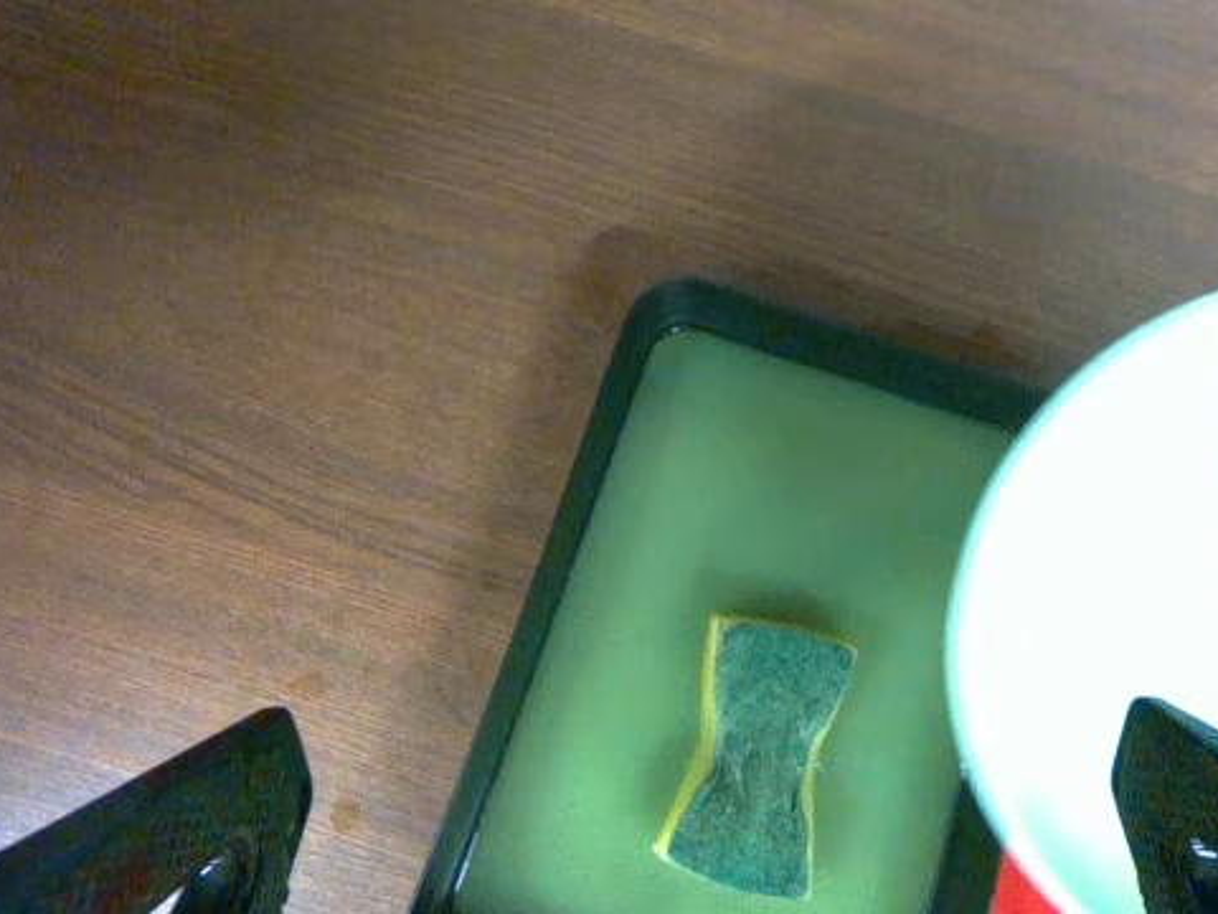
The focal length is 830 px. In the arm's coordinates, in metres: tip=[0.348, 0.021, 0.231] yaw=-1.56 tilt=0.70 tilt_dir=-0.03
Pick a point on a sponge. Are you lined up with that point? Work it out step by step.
Sponge: pixel (734, 836)
Spot straight below the gripper: (692, 688)
Offset right in the picture ≈ 0.015 m
Offset up in the picture ≈ -0.051 m
Picture right, in the arm's axes = (cos(yaw), sin(yaw)) = (cos(-1.56), sin(-1.56)) = (0.011, -1.000)
Picture up, in the arm's axes = (-sin(yaw), cos(yaw)) = (1.000, 0.011)
Move = offset right × picture right + offset up × picture up = 0.015 × (0.011, -1.000) + (-0.051) × (1.000, 0.011) = (-0.051, -0.016) m
Target = tip + move = (0.348, 0.021) + (-0.051, -0.016) = (0.297, 0.005) m
Distance to move = √((-0.051)² + (-0.016)²) = 0.053 m
Lined up (within 0.02 m)? 0.053 ≥ 0.02, so no
